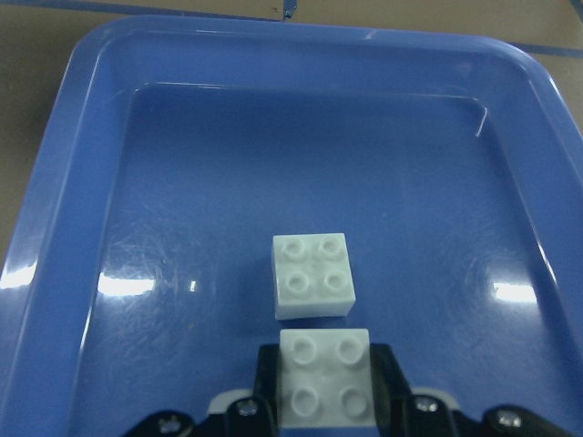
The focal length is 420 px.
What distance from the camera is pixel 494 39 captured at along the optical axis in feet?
0.840

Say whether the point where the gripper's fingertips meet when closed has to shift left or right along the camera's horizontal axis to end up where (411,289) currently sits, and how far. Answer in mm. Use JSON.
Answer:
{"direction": "right", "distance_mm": 43}

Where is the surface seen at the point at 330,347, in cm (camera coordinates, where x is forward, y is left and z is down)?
(14.3, -1.1, 4.5)

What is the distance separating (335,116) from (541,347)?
16.1cm

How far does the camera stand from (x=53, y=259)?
16.6cm

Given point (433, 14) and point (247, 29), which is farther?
point (433, 14)

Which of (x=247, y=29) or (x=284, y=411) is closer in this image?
(x=284, y=411)

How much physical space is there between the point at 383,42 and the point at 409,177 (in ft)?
0.269

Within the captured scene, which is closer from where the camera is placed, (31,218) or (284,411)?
(284,411)

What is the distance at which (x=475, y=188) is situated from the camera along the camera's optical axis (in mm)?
234

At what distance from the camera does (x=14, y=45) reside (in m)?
0.257

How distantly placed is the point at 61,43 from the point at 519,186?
28.9cm

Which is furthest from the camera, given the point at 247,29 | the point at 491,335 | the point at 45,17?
the point at 45,17

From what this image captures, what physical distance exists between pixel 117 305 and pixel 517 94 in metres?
0.245

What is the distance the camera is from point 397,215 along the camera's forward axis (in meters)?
0.220

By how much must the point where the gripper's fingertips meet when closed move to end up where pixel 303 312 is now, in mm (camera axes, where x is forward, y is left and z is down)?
(18, 8, -19)

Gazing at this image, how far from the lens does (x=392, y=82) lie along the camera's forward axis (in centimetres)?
26.2

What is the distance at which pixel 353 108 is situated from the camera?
25.7 cm

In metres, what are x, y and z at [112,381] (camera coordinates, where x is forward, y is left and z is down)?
(0.165, 0.073, 0.066)

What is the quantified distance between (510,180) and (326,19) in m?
0.171

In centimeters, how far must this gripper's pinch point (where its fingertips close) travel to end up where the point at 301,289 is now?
3.3

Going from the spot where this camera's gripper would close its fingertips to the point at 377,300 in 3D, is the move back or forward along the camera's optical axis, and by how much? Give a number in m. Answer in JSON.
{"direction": "forward", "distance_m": 0.034}

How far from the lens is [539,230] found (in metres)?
0.220

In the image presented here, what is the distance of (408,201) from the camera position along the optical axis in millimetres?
225

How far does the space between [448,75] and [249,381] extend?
212 millimetres

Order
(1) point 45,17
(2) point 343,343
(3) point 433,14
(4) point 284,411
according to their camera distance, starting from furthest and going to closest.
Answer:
1. (3) point 433,14
2. (1) point 45,17
3. (2) point 343,343
4. (4) point 284,411

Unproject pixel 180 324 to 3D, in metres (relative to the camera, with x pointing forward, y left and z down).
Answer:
(0.180, 0.050, 0.047)
